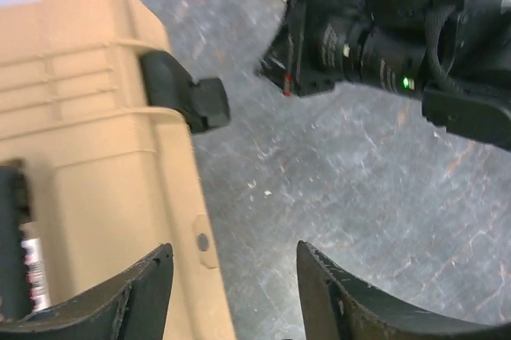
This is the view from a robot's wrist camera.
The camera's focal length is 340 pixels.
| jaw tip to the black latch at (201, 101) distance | 20 cm |
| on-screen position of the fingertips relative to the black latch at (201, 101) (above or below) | below |
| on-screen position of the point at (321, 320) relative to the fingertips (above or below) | below |
